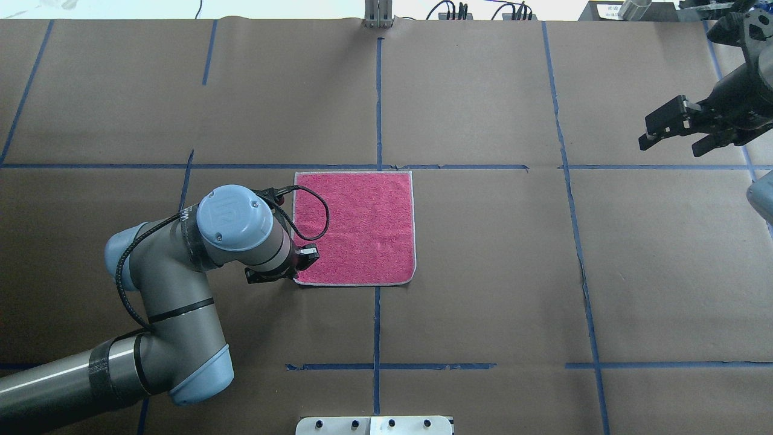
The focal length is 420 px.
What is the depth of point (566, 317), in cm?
79.0
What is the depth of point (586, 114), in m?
0.945
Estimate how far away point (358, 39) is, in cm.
101.9
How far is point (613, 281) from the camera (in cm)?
81.6
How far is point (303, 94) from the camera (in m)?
0.963
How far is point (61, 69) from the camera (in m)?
0.980
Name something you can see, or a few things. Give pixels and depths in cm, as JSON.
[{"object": "aluminium profile post", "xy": [377, 14], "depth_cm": 99.2}, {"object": "steel metal cup", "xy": [631, 9], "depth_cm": 107.7}]
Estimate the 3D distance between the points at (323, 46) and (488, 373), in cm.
80.8
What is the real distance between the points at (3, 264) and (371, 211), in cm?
71.3
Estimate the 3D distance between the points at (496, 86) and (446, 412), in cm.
69.8
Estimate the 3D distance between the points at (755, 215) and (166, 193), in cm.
120.7
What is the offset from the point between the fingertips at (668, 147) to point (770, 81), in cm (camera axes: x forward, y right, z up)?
-17.0, 0.0, 4.5
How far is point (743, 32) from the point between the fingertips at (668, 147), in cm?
17.7
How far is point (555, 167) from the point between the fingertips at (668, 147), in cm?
27.1
